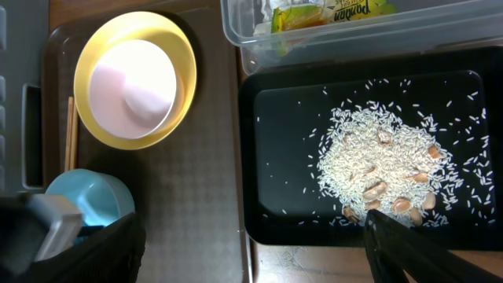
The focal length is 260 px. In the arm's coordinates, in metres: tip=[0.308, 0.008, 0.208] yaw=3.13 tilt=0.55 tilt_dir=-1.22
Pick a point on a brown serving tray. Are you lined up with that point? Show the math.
Brown serving tray: pixel (181, 175)
Where the gripper would land: (288, 184)
Offset right in the image ≈ -0.140 m
Offset up in the image ≈ 0.007 m
Image right, in the arm's axes = (cos(yaw), sin(yaw)) = (cos(3.13), sin(3.13)) = (-1.000, 0.012)
Image up, in the arm's axes = (-sin(yaw), cos(yaw)) = (-0.012, -1.000)
Move = offset right × image right + offset up × image up = -0.140 × (-1.000, 0.012) + 0.007 × (-0.012, -1.000) = (0.140, -0.009) m
Target = tip + move = (0.308, 0.008) + (0.140, -0.009) = (0.448, -0.001) m
Distance to move = √(0.140² + (-0.009)²) = 0.140 m
Lined up (within 0.02 m)? 0.140 ≥ 0.02, so no
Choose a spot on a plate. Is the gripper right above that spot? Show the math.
Plate: pixel (144, 26)
Where the gripper would land: (288, 184)
Offset right in the image ≈ -0.193 m
Offset up in the image ≈ 0.210 m
Image right, in the arm's axes = (cos(yaw), sin(yaw)) = (cos(3.13), sin(3.13)) = (-1.000, 0.012)
Image up, in the arm's axes = (-sin(yaw), cos(yaw)) = (-0.012, -1.000)
Move = offset right × image right + offset up × image up = -0.193 × (-1.000, 0.012) + 0.210 × (-0.012, -1.000) = (0.190, -0.212) m
Target = tip + move = (0.308, 0.008) + (0.190, -0.212) = (0.498, -0.204) m
Distance to move = √(0.190² + (-0.212)²) = 0.285 m
Lined up (within 0.02 m)? 0.285 ≥ 0.02, so no
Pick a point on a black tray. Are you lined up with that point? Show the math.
Black tray: pixel (448, 75)
Where the gripper would land: (288, 184)
Offset right in the image ≈ 0.171 m
Offset up in the image ≈ 0.121 m
Image right, in the arm's axes = (cos(yaw), sin(yaw)) = (cos(3.13), sin(3.13)) = (-1.000, 0.012)
Image up, in the arm's axes = (-sin(yaw), cos(yaw)) = (-0.012, -1.000)
Move = offset right × image right + offset up × image up = 0.171 × (-1.000, 0.012) + 0.121 × (-0.012, -1.000) = (-0.172, -0.119) m
Target = tip + move = (0.308, 0.008) + (-0.172, -0.119) = (0.136, -0.111) m
Distance to move = √((-0.172)² + (-0.119)²) = 0.209 m
Lined up (within 0.02 m)? 0.209 ≥ 0.02, so no
